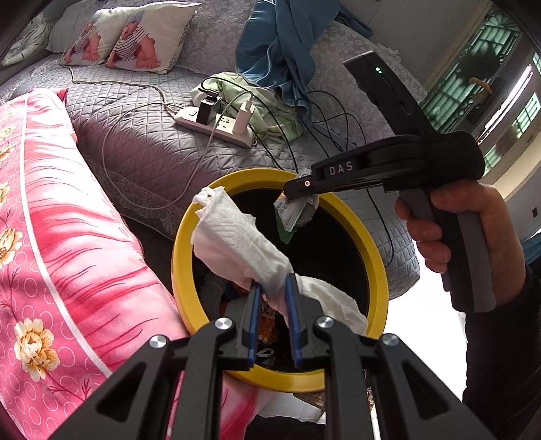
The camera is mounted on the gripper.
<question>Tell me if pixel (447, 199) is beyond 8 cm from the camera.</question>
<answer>yes</answer>
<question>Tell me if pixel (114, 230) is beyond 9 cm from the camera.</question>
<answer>yes</answer>
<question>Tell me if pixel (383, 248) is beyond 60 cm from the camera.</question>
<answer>no</answer>
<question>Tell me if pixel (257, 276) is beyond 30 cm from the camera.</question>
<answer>no</answer>
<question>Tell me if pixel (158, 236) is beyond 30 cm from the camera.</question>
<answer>yes</answer>
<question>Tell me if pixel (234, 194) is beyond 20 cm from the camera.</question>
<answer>yes</answer>
